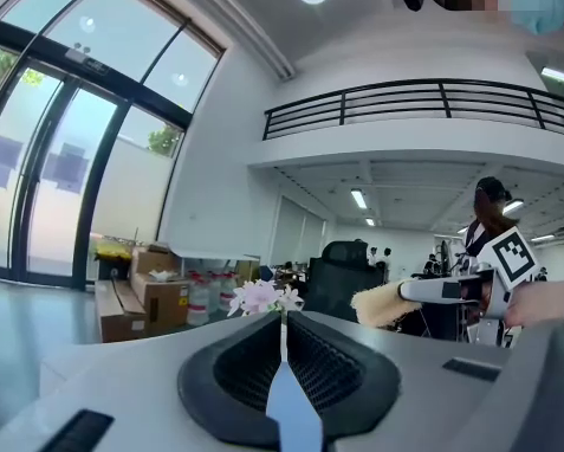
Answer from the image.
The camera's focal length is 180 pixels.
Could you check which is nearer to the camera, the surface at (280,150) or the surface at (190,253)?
the surface at (190,253)

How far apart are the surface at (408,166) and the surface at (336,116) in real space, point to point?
1.44 metres

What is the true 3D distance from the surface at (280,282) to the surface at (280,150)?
2.78 metres

